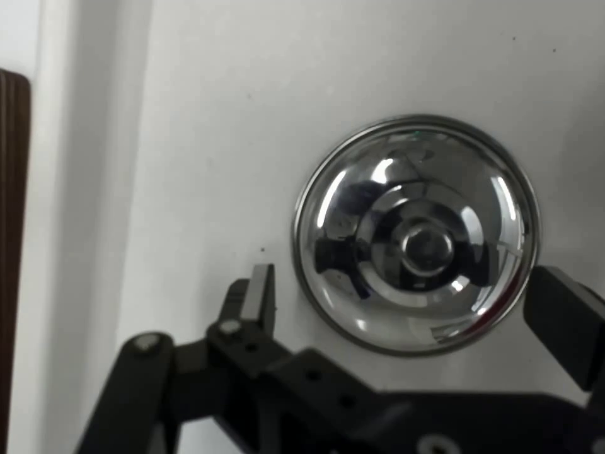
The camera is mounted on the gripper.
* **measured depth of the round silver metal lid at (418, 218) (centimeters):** 17.2
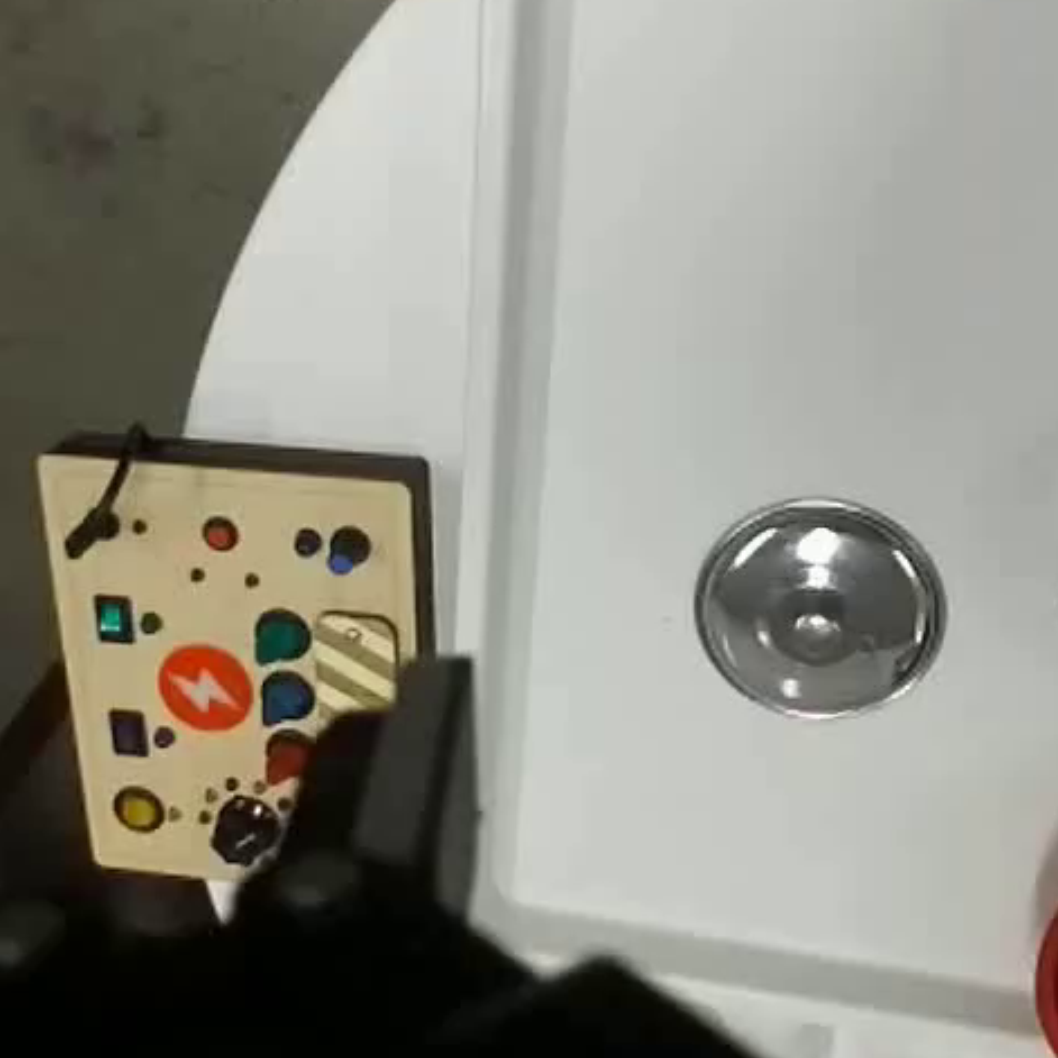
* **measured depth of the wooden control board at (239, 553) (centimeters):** 64.5
